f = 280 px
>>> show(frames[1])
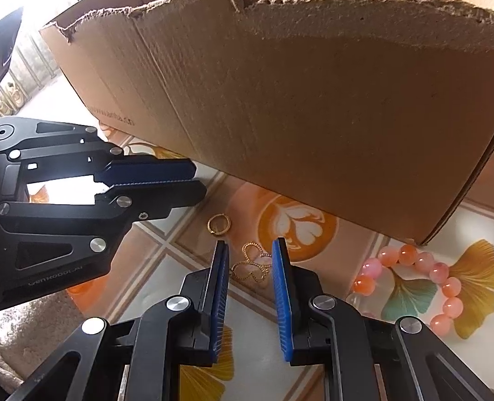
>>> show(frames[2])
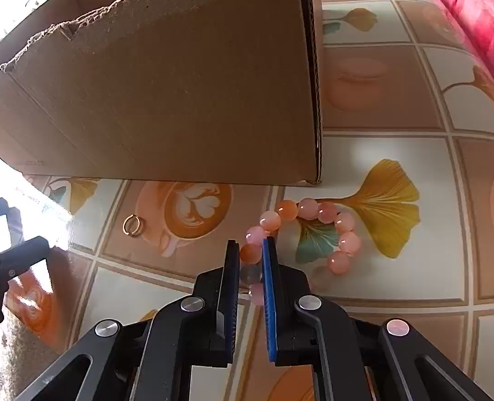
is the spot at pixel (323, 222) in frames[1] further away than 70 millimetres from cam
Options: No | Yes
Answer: Yes
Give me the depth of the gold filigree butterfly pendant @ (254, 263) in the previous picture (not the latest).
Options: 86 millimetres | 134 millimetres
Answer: 134 millimetres
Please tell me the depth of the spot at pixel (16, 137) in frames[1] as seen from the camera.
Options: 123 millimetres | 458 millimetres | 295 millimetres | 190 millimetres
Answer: 123 millimetres
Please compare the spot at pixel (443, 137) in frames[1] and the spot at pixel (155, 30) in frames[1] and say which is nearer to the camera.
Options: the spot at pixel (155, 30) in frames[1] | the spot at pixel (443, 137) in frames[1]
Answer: the spot at pixel (443, 137) in frames[1]
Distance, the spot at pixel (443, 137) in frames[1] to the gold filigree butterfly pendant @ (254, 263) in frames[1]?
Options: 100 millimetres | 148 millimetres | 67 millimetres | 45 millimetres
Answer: 100 millimetres
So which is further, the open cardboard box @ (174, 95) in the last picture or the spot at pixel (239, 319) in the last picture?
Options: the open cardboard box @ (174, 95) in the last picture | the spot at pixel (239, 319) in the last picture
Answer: the spot at pixel (239, 319) in the last picture
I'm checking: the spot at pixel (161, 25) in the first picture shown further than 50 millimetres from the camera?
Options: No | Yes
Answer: Yes
